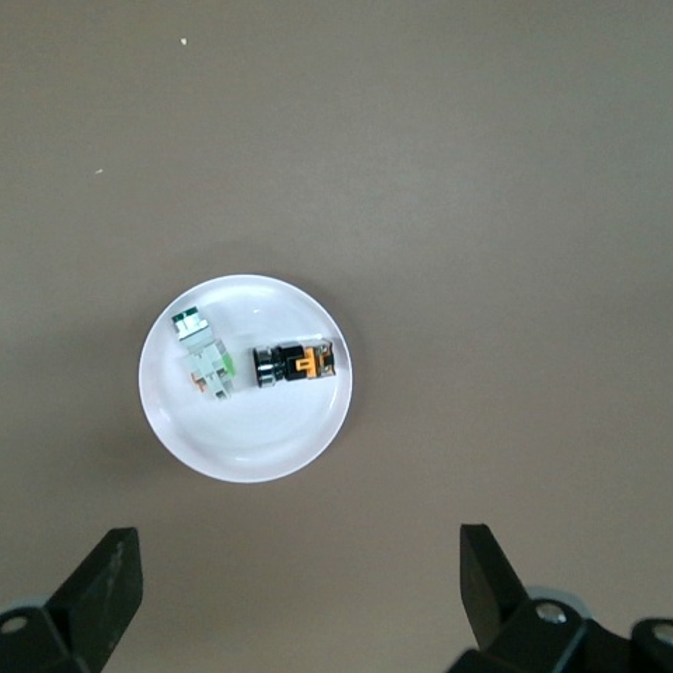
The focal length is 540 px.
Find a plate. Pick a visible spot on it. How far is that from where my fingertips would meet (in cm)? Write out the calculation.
Where the fingertips would meet: at (299, 536), depth ≈ 16.4 cm
Plate: at (258, 435), depth ≈ 49.6 cm
Ahead = object depth - fingertip depth = 49.6 - 16.4 = 33.2 cm
Right of the fingertips ≈ -5.9 cm
Down from the fingertips ≈ 2.9 cm
Total distance = √(ahead² + right² + down²) = √(33.2² + (-5.9)² + 2.9²) = 33.8 cm
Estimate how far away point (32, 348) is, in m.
0.47
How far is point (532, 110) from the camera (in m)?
0.47
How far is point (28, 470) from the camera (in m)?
0.49
